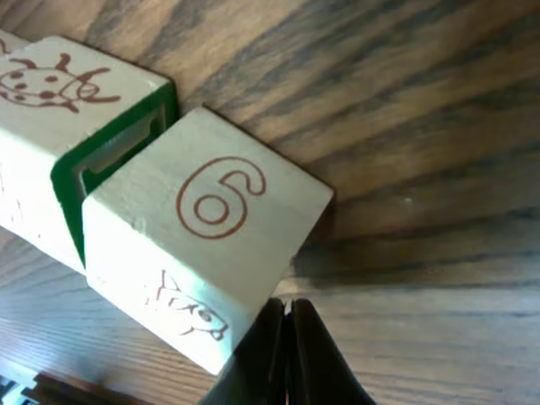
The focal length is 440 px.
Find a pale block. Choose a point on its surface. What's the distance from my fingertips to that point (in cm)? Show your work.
Where the fingertips would meet: pixel (283, 321), depth: about 9.5 cm
Pale block: pixel (201, 217), depth: about 6.9 cm
Forward = object depth - fingertip depth = 6.9 - 9.5 = -2.6 cm
Right of the fingertips: about -1.3 cm
Down from the fingertips: about -2.6 cm
Total distance = sqrt(forward^2 + right^2 + down^2) = sqrt((-2.6)^2 + (-1.3)^2 + (-2.6)^2) = 3.9 cm
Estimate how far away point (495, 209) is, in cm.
6.7
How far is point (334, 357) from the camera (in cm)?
6.6
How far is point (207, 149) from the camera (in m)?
0.077
